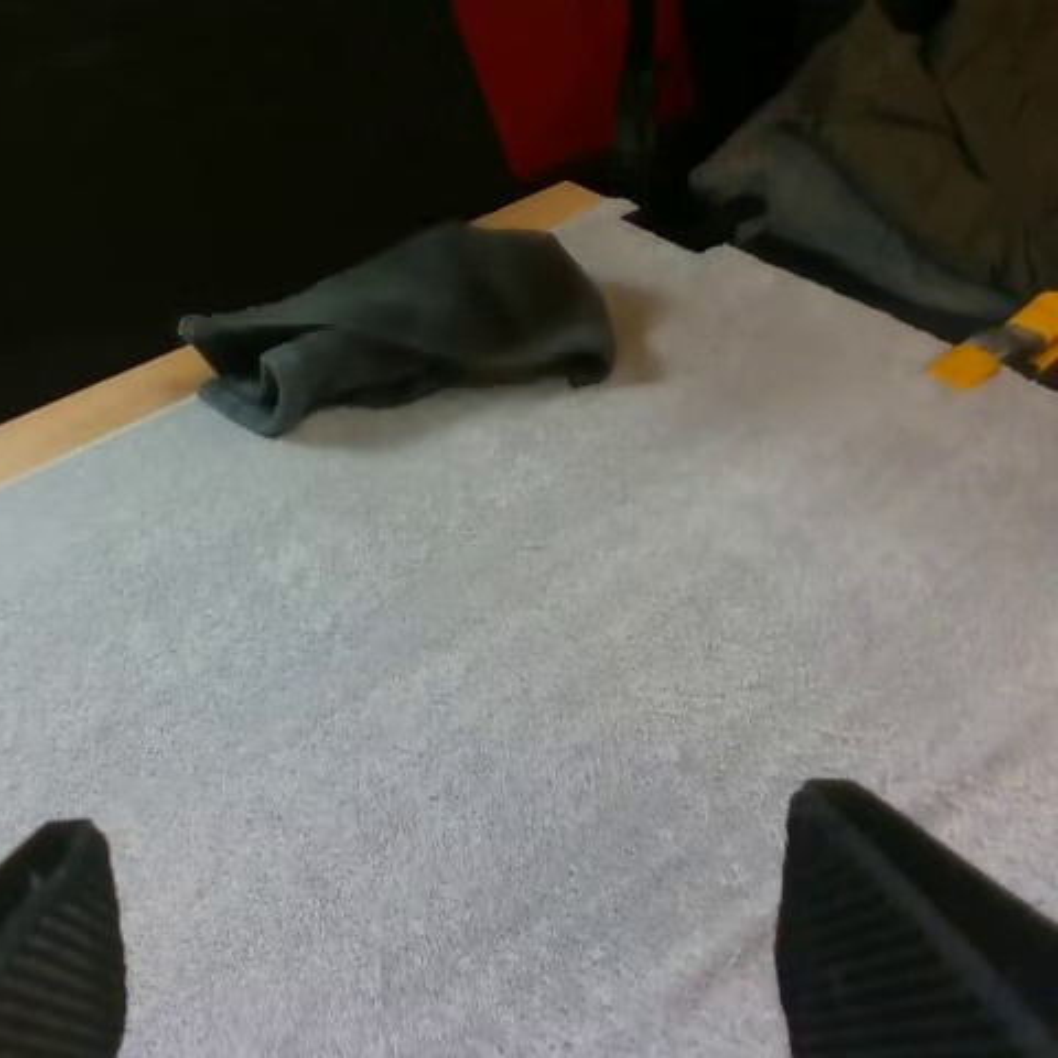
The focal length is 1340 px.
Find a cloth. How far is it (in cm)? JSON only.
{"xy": [463, 307], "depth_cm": 72.9}
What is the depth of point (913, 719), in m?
0.549
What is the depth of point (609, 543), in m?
0.641
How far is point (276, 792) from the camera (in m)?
0.534
